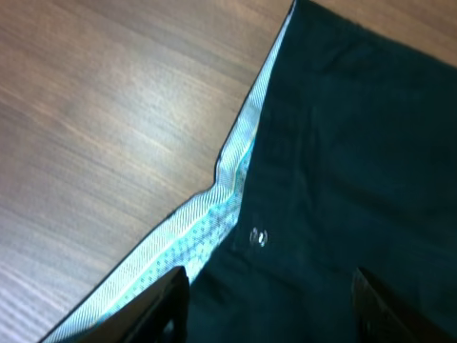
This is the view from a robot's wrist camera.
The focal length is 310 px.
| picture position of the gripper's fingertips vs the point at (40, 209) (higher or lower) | lower |
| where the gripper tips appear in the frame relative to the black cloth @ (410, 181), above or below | below |
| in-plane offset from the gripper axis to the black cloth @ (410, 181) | right 0.13 m / down 0.07 m |
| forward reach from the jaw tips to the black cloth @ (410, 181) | 0.20 m |
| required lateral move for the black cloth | right |
